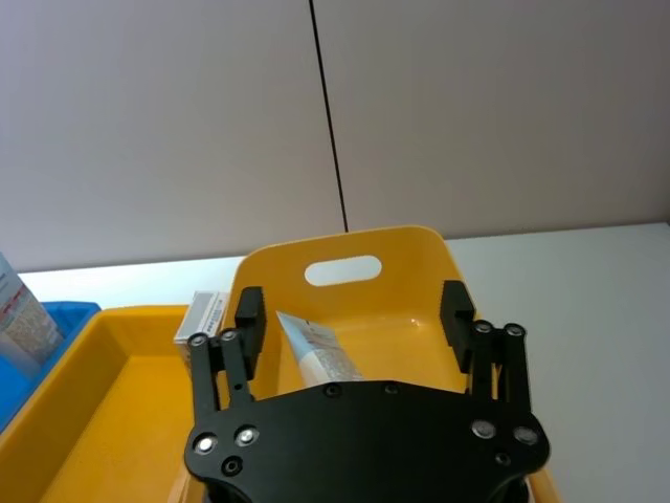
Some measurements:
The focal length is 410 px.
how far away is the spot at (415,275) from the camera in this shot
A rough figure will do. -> 0.43 m.
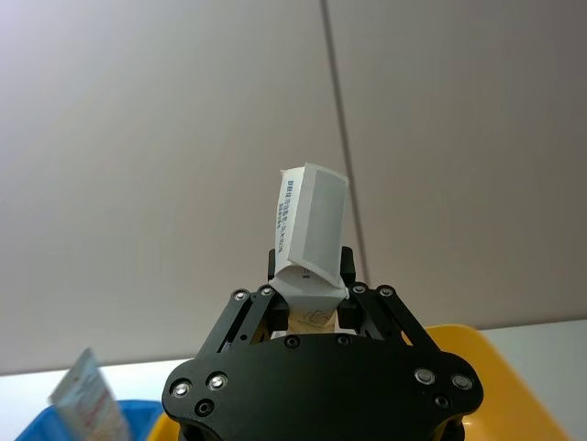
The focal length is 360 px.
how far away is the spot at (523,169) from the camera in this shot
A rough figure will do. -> 0.44 m.
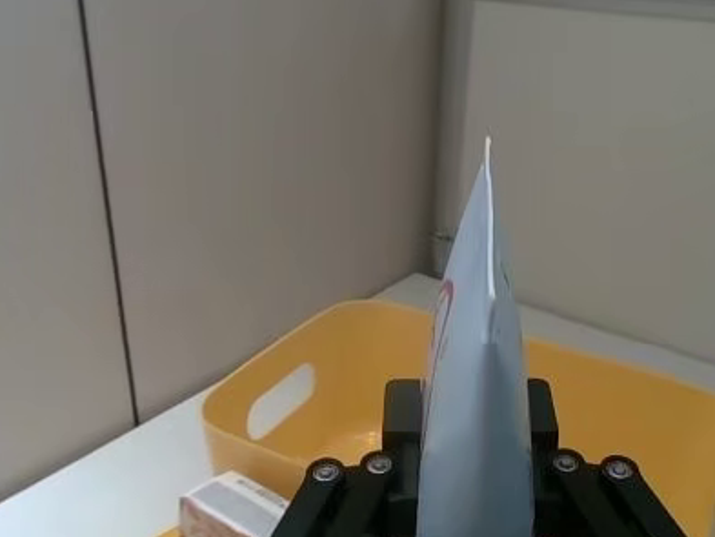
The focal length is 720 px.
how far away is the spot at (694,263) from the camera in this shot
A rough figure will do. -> 0.70 m.
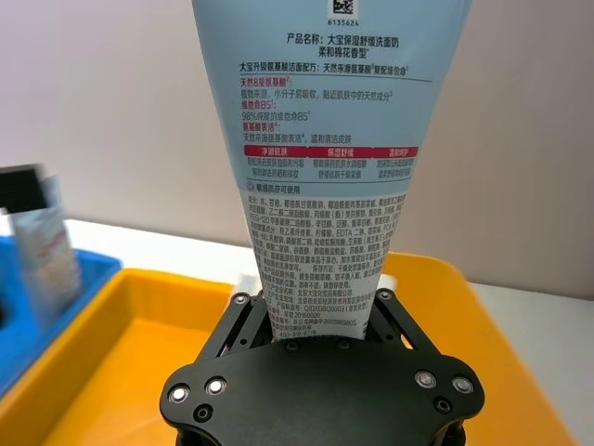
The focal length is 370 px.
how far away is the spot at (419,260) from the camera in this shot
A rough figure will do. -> 0.39 m.
